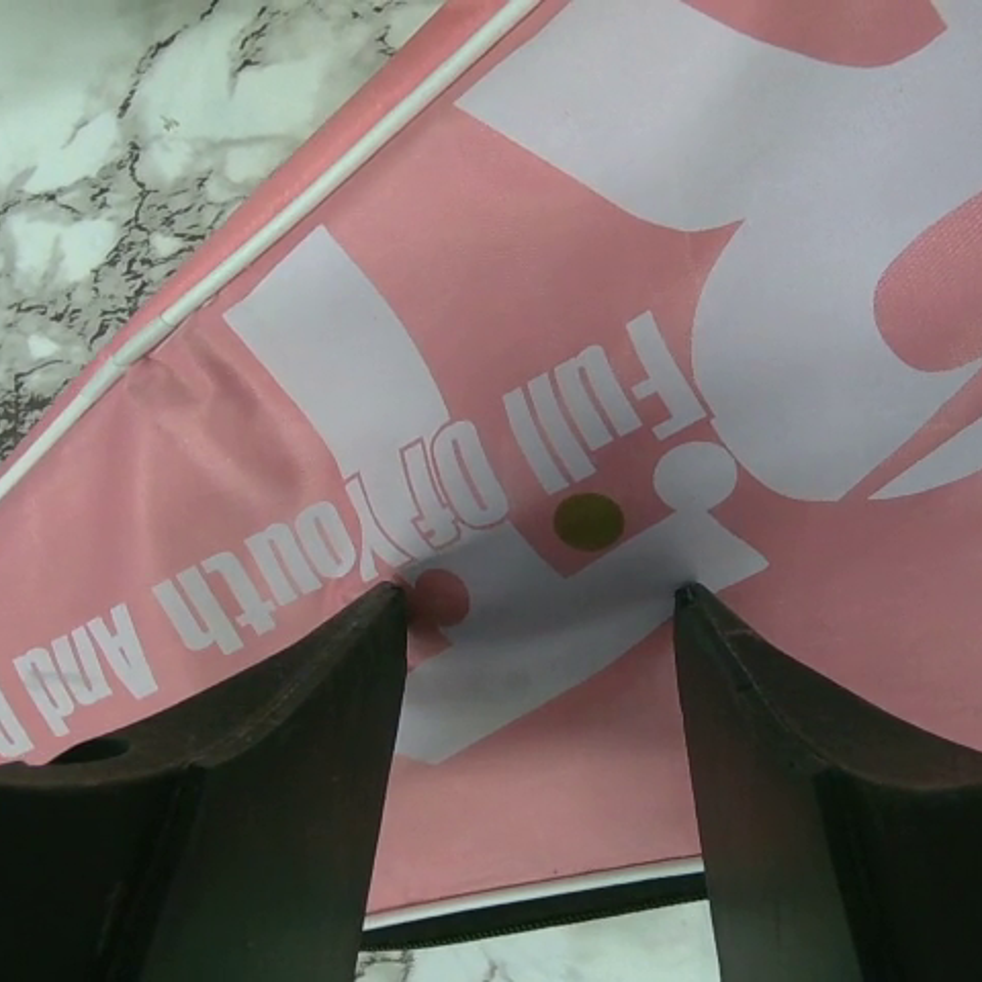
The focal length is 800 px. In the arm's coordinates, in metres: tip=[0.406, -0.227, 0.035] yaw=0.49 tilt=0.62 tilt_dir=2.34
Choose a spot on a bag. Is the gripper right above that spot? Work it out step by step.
Bag: pixel (813, 307)
Going straight down, the gripper lands at: (542, 601)
Error right in the picture ≈ 0.045 m
Error up in the picture ≈ 0.053 m
Picture right, in the arm's axes = (cos(yaw), sin(yaw)) = (cos(0.49), sin(0.49)) = (0.882, 0.471)
Picture up, in the arm's axes = (-sin(yaw), cos(yaw)) = (-0.471, 0.882)
Move = error right × picture right + error up × picture up = 0.045 × (0.882, 0.471) + 0.053 × (-0.471, 0.882) = (0.015, 0.068) m
Goal = tip + move = (0.406, -0.227) + (0.015, 0.068) = (0.421, -0.159) m
Length of the move = √(0.015² + 0.068²) = 0.070 m
Lined up (within 0.02 m)? 0.070 ≥ 0.02, so no
